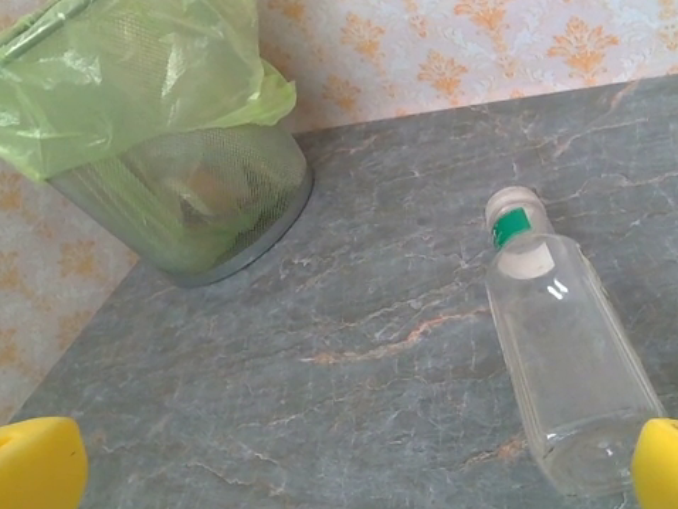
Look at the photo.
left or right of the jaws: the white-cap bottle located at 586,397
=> right
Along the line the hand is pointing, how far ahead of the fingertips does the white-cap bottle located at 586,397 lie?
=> 120 millimeters
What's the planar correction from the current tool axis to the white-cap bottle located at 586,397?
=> right 101 millimeters; down 99 millimeters
